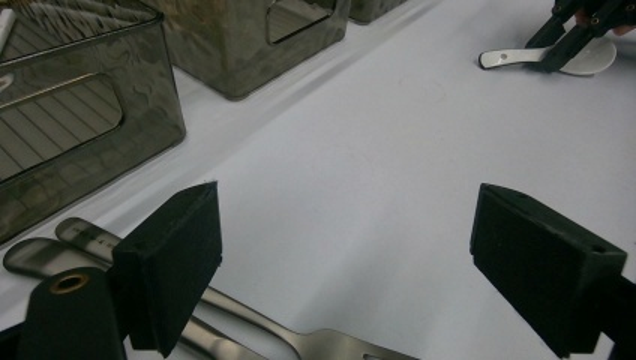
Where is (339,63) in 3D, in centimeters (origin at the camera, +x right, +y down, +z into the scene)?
(1.9, -10.4, 29.0)

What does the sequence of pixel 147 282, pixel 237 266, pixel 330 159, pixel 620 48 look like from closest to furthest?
pixel 147 282 < pixel 237 266 < pixel 330 159 < pixel 620 48

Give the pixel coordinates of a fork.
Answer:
(330,350)

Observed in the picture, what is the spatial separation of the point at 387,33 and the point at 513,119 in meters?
0.153

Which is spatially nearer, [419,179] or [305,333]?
[305,333]

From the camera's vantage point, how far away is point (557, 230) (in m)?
0.069

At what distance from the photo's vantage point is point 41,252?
0.149 metres

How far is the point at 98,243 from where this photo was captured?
0.157 metres

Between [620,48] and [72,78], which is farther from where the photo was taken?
[620,48]

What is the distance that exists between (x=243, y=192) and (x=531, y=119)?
9.45 inches

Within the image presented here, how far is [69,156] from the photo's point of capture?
0.155 meters

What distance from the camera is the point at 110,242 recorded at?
15.9 centimetres

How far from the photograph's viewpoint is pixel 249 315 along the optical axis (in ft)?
0.477

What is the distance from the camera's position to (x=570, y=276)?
0.065 metres

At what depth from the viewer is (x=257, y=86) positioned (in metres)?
0.247

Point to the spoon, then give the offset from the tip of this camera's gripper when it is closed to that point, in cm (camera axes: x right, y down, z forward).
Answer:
(518, 57), offset (18.2, -12.5, 19.5)

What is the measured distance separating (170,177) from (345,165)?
4.22 inches

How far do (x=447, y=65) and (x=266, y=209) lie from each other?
23.4cm

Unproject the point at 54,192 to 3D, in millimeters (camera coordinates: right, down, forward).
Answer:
(-130, 6, 159)
